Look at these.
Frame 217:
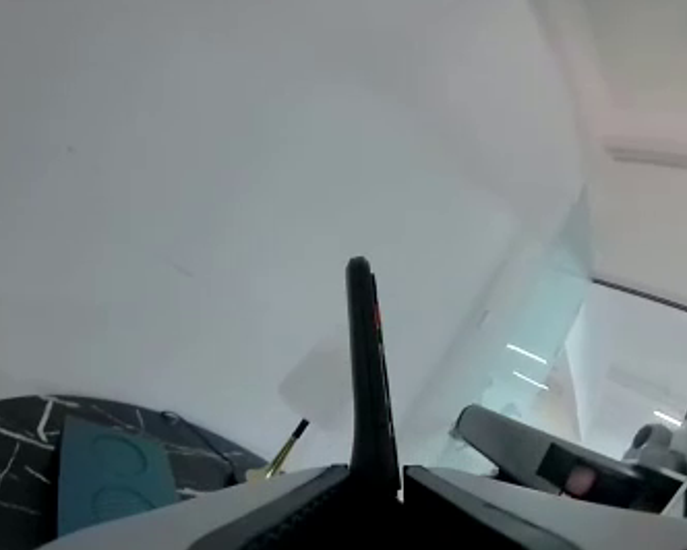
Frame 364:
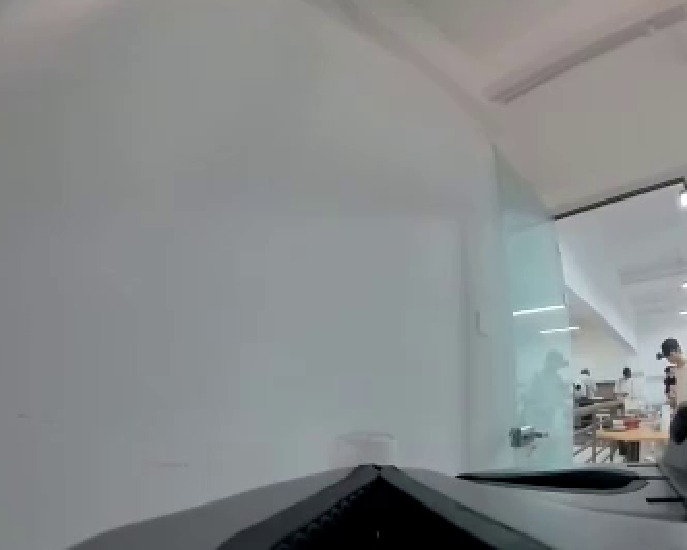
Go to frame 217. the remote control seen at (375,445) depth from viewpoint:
9.8 cm
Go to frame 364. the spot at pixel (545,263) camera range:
152.1 cm
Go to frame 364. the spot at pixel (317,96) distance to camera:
93.2 cm
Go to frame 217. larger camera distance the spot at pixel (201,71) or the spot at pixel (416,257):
the spot at pixel (416,257)
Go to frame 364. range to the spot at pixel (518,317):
121.5 cm
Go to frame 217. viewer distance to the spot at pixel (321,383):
50.9 cm
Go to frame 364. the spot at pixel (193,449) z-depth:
51.5 cm
